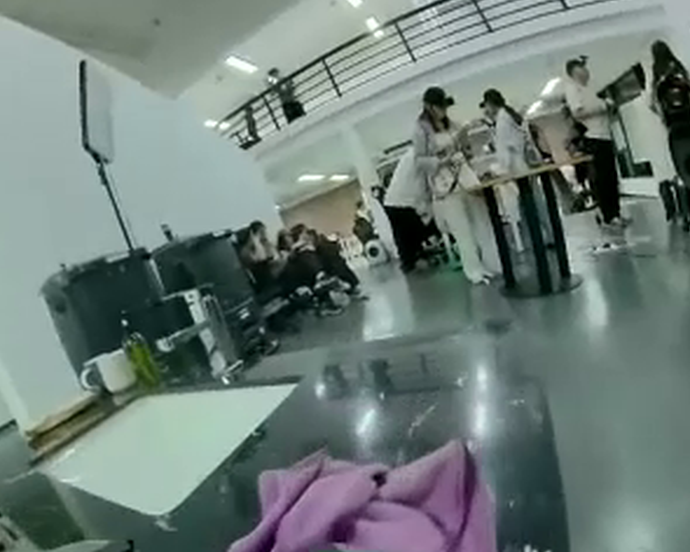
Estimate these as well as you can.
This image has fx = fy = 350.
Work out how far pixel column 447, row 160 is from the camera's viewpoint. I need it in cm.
around 283.5 cm
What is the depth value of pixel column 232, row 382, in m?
around 0.556 m
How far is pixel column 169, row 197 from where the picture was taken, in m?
around 2.732 m
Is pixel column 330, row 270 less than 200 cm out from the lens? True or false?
false
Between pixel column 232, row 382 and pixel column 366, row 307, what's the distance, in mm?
around 2847 mm
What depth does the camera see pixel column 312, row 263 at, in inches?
around 135.7 in
